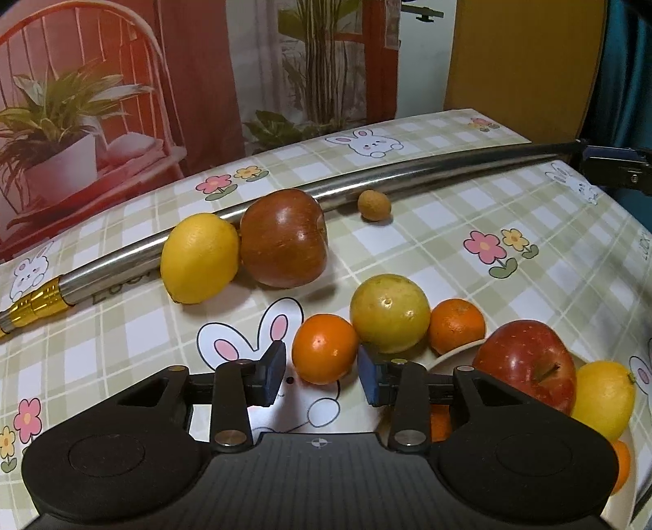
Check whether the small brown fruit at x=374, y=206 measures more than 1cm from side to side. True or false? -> True
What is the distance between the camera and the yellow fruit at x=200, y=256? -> About 17.3cm
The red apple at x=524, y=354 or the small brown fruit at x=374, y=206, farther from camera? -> The small brown fruit
